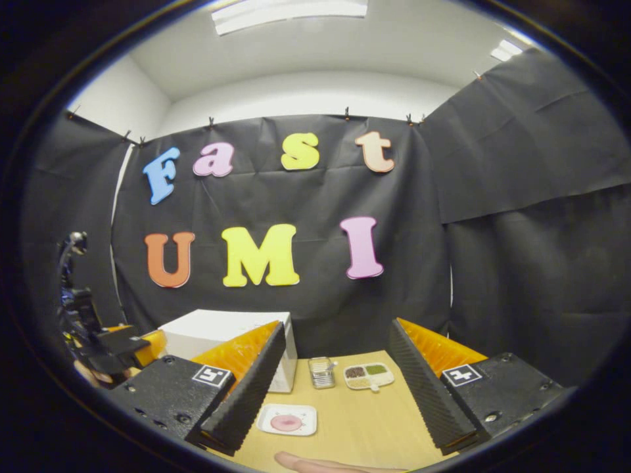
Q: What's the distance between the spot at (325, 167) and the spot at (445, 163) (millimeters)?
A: 618
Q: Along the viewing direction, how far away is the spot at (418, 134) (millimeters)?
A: 1044
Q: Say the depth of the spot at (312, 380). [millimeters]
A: 517
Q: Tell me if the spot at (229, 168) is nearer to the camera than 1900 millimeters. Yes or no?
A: Yes.
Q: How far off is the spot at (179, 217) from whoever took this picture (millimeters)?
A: 899
